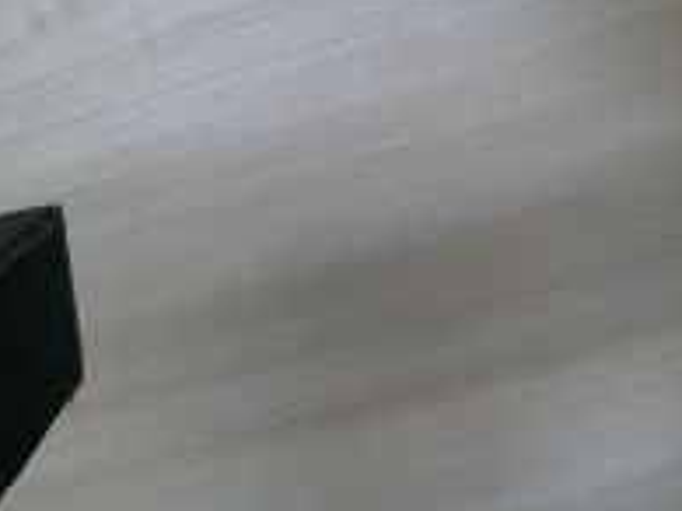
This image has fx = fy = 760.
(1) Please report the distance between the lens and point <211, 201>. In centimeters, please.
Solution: Depth: 16.5 cm.
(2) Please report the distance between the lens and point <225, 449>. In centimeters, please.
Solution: Depth: 16.0 cm.
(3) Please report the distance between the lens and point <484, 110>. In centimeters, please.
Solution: Depth: 16.5 cm.
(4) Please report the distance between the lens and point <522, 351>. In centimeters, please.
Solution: Depth: 16.0 cm.
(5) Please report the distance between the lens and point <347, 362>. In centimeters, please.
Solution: Depth: 16.1 cm.
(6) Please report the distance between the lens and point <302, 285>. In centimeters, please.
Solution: Depth: 16.3 cm.
